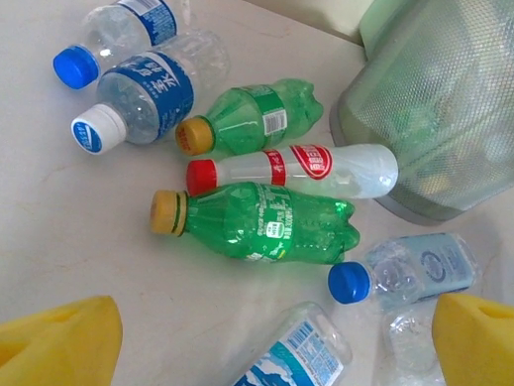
Which way would you flick the white bottle at column 123, row 29, left or right from the camera's view, to widen its gap to the red cap at column 202, row 170?
left

Which side of the white bottle at column 123, row 29 is the inner side, facing the red cap at column 202, row 170, in the image, right or left?
right

In a Cartesian frame with y pointing up over the image, would subtracting the y of the white bottle at column 123, row 29 from the y of the red cap at column 202, row 170 give a negative or positive number?
negative

